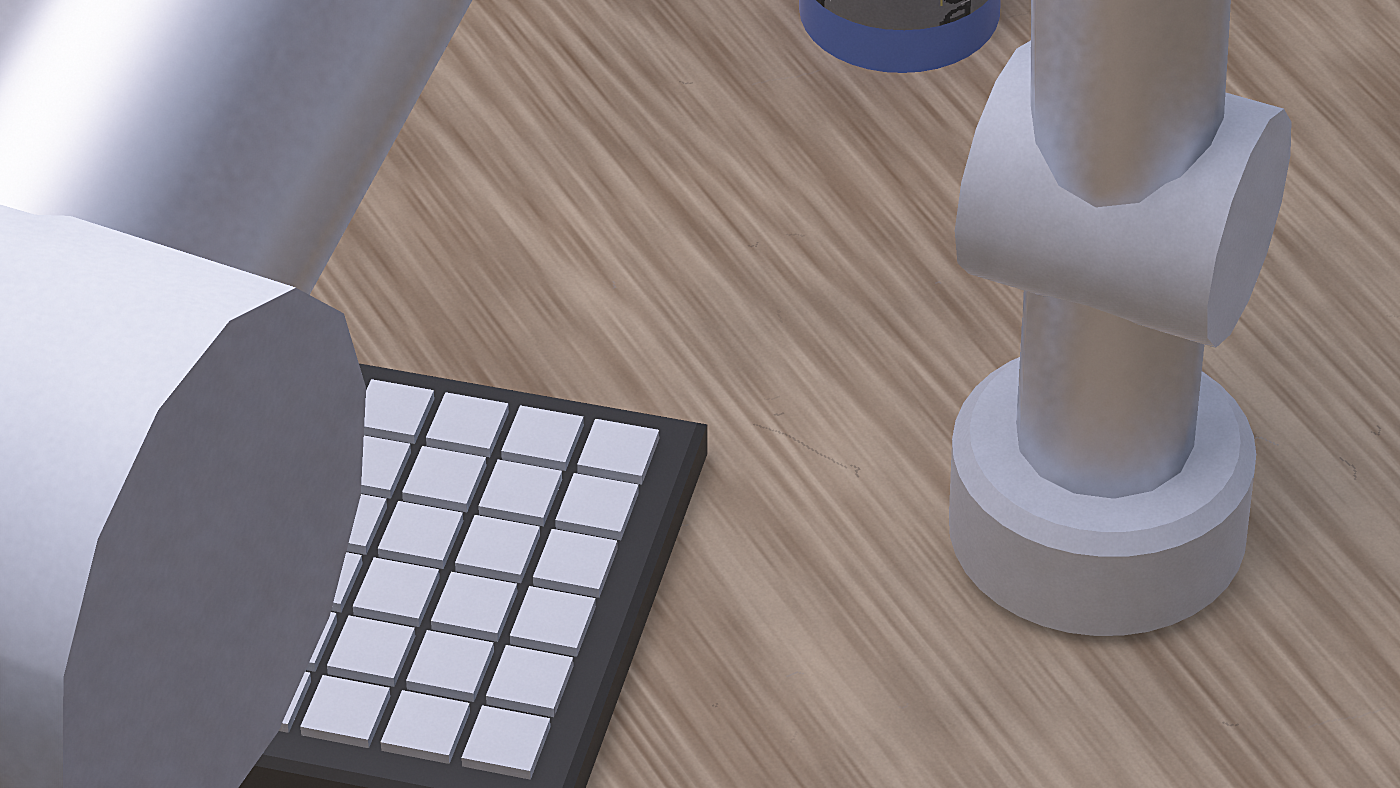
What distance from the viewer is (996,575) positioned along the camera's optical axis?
0.967m

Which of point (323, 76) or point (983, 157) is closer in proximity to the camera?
point (323, 76)

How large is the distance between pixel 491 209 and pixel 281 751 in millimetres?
202

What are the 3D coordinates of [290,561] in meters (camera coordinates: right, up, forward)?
(-0.038, -0.016, 0.383)

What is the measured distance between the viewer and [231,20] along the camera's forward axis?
15.35 inches

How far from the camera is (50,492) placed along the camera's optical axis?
346 millimetres

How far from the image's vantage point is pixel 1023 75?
904 mm

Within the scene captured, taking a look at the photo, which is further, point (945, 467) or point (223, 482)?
point (945, 467)

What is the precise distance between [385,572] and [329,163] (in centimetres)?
57.4

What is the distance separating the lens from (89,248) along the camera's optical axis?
0.366 m

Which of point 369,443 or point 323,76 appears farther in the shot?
point 369,443

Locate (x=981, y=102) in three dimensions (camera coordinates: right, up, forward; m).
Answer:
(0.076, 0.078, 1.109)

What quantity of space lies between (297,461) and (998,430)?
1.978 feet

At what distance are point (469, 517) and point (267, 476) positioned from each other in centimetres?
61.0

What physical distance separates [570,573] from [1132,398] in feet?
0.453

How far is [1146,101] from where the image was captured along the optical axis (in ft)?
2.836

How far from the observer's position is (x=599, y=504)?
0.980 m

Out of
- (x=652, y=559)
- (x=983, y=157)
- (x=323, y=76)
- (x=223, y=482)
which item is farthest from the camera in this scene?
(x=652, y=559)

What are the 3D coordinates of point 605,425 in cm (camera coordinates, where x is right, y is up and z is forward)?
(-2.3, -0.8, 99.9)

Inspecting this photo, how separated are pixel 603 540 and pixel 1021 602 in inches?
3.90

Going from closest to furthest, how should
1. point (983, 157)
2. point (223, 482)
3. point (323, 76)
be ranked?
point (223, 482), point (323, 76), point (983, 157)

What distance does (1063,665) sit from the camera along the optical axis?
96.5cm

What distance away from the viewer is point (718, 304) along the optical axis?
41.50 inches
